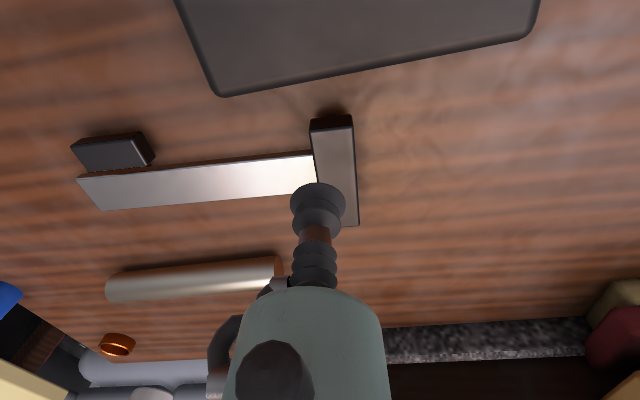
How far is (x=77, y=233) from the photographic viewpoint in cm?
27.3

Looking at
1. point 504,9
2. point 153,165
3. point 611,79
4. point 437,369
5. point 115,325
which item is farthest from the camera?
point 115,325

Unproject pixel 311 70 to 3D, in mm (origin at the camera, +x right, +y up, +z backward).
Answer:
(-5, 72, -156)

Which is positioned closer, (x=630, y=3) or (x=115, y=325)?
(x=630, y=3)

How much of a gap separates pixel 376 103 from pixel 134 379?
5.079ft

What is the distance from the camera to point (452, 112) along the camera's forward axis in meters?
0.186

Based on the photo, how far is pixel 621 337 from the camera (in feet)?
0.862

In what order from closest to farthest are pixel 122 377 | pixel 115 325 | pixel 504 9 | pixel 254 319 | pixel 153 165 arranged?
1. pixel 254 319
2. pixel 504 9
3. pixel 153 165
4. pixel 115 325
5. pixel 122 377

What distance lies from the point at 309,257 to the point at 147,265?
281 mm

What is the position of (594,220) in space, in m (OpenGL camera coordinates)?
(0.236, -0.018, -0.242)

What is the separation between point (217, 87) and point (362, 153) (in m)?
0.106

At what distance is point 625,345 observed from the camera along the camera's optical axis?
10.33 inches

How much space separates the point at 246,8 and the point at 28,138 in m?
0.200

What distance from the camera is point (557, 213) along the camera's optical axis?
0.238m

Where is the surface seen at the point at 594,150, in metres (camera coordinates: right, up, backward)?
(0.196, 0.035, -0.200)

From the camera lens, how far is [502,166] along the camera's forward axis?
0.692ft

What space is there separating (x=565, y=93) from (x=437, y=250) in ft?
0.510

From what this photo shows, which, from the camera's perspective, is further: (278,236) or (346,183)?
(278,236)

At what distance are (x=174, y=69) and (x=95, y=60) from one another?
48 mm

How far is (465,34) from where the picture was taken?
143 millimetres

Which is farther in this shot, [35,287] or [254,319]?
[35,287]

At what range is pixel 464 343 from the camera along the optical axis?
1.108ft

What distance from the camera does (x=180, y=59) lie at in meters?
0.171
